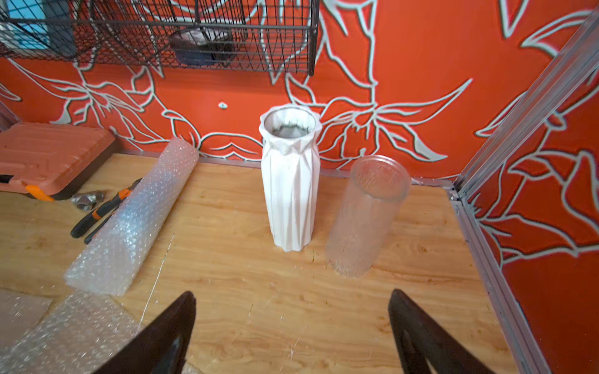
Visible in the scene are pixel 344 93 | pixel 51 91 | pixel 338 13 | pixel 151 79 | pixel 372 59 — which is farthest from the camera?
pixel 51 91

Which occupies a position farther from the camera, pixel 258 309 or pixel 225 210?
pixel 225 210

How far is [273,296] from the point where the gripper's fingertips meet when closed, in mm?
282

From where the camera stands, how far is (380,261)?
0.38 metres

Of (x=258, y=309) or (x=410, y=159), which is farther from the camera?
(x=410, y=159)

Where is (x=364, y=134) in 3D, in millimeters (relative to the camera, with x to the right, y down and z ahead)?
(161, -100, 468)

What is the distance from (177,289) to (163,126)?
0.38 meters

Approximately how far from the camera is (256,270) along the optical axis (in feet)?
1.22

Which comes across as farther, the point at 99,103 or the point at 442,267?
the point at 99,103

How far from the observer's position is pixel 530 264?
36.0 cm

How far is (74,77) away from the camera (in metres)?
0.47

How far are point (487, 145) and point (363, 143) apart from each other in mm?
248

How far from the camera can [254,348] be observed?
0.30m

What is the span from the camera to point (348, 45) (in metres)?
0.35

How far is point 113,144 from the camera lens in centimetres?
56.9

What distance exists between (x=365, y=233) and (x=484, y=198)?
385 millimetres

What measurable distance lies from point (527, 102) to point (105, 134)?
36.04 inches

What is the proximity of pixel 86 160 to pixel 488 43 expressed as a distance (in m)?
0.83

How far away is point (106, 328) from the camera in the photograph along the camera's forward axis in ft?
1.05

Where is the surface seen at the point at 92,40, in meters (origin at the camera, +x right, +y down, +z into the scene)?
(-0.303, -0.201, 0.317)

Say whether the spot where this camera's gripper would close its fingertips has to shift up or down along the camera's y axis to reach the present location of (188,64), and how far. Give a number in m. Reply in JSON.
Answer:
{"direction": "up", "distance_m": 0.197}

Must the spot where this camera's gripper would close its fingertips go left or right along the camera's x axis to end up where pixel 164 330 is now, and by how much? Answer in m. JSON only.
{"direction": "left", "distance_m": 0.046}

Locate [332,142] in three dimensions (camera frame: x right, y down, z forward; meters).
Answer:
(0.094, -0.088, 0.497)

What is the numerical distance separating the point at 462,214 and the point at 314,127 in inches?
17.30

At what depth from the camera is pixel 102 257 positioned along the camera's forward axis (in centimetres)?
32.5

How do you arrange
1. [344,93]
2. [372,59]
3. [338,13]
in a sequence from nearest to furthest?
[338,13], [372,59], [344,93]

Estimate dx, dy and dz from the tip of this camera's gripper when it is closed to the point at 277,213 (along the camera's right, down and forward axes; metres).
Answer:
(-0.024, -0.009, 0.215)
